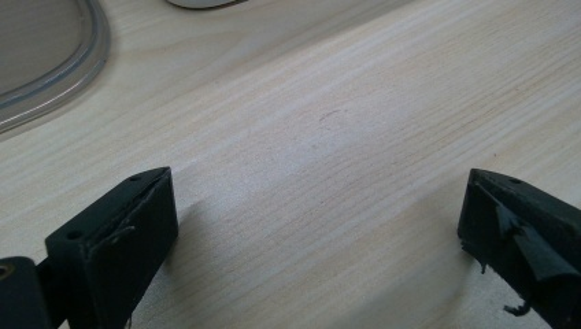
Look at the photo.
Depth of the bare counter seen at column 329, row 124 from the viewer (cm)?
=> 11.6
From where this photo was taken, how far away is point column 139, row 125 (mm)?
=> 117
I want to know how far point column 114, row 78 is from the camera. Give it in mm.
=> 127
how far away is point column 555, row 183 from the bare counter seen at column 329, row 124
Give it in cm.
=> 8.2
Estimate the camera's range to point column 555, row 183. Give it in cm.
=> 10.4
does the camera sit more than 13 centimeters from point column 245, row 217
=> No
